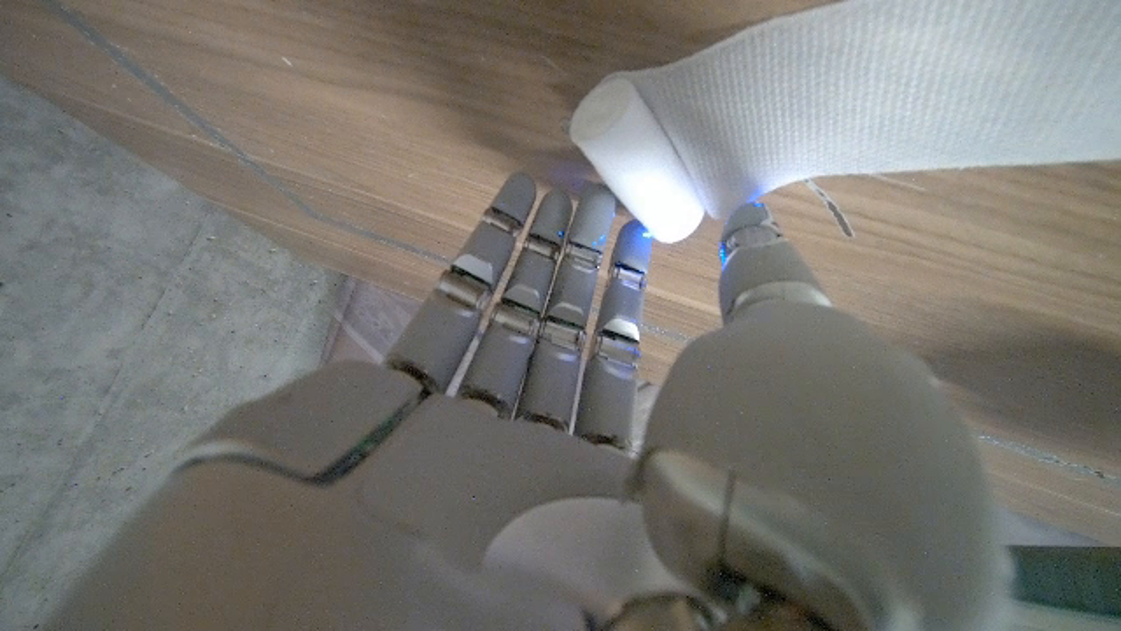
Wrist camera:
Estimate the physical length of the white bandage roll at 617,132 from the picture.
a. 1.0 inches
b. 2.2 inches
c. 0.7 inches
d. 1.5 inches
b
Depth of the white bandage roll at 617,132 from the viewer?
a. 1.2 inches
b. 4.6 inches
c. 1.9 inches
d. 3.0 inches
b
